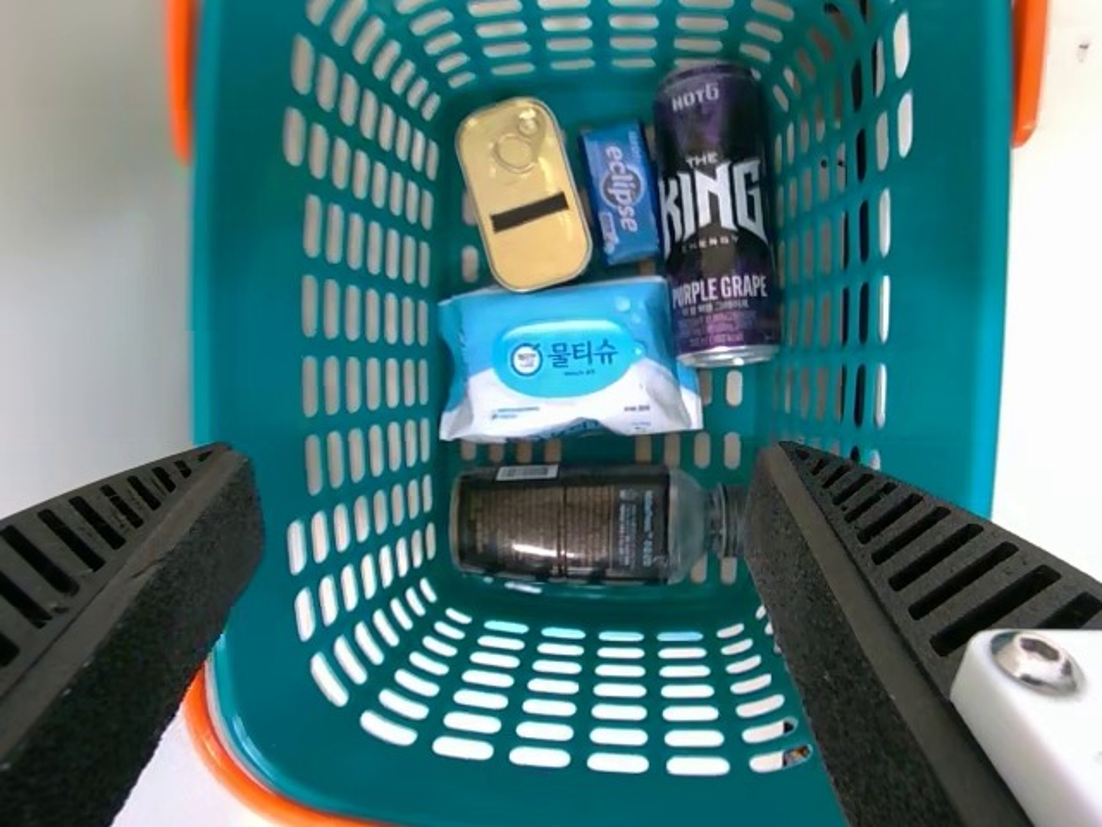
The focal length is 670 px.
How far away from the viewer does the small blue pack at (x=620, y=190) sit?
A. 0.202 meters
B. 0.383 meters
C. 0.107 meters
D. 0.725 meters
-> B.
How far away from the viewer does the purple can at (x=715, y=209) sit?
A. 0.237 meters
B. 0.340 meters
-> B.
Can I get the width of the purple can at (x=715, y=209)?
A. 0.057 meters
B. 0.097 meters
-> A.
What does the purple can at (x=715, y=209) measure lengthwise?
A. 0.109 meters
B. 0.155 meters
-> B.
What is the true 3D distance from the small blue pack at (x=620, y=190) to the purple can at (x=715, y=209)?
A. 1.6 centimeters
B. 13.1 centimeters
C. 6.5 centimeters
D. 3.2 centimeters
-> C.
